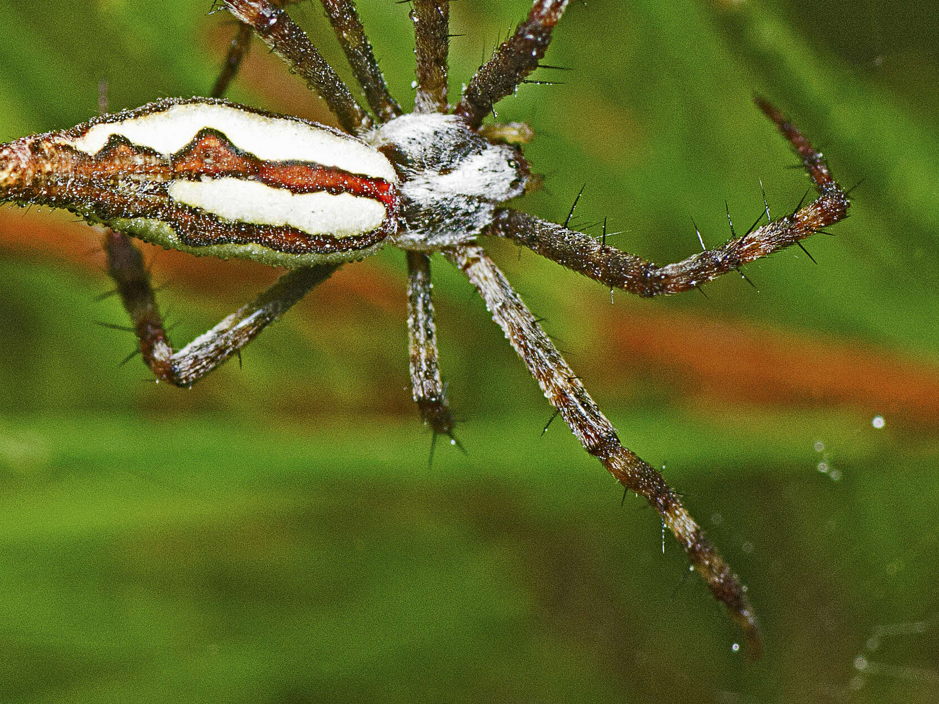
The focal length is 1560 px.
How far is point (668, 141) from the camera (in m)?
0.043
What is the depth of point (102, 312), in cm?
4.4
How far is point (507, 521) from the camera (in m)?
0.046
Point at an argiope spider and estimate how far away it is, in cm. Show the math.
Position in the image: (369, 171)
Opposite edges: (5, 144), (768, 253)
Size in pixels = sqrt((768 - 5)^2 + (253 - 144)^2) = 771 px
Physical size: about 2.2 cm
Depth = focal length * physical size / size in pixels = 1560 * 2.2 / 771 = 4.5 cm
